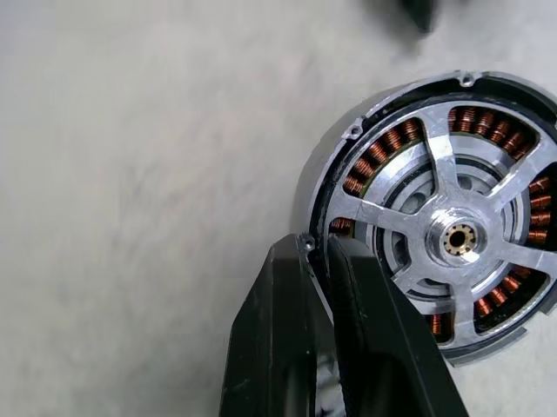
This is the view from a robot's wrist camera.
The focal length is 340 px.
A string stretched from point (94, 301) to point (358, 166) would measure 96 millimeters.
The z-distance from the camera to point (358, 166) is 102 millimeters.
When point (232, 42) and point (509, 95) are compared by distance to the camera, the closer is point (509, 95).
The range from the camera to point (94, 301) is 114 millimeters.
